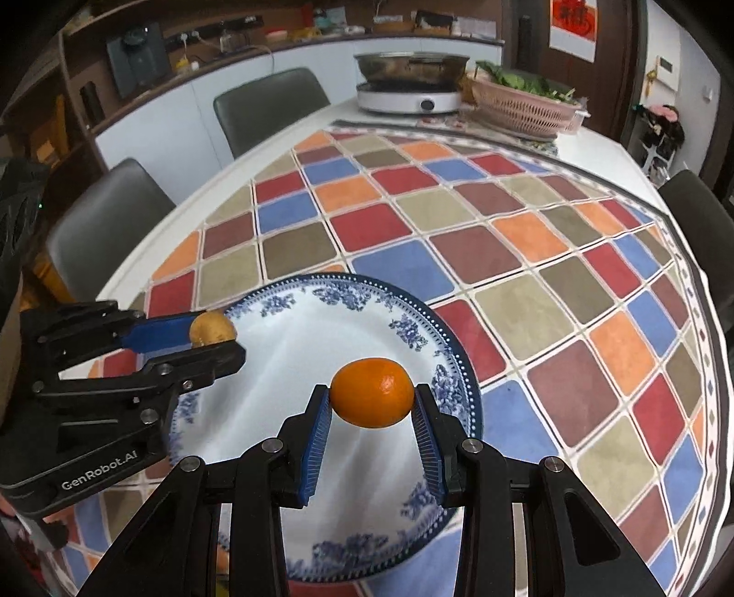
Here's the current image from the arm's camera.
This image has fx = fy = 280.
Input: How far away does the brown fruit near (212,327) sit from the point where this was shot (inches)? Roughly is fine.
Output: 5 inches
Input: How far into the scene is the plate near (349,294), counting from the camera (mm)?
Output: 212 millimetres
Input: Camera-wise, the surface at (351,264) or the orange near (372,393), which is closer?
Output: the orange near (372,393)
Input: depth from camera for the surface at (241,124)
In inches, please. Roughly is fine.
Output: 22 inches
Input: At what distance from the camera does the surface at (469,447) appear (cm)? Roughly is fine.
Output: 8 centimetres
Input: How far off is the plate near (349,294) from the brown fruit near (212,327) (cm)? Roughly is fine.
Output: 11 centimetres
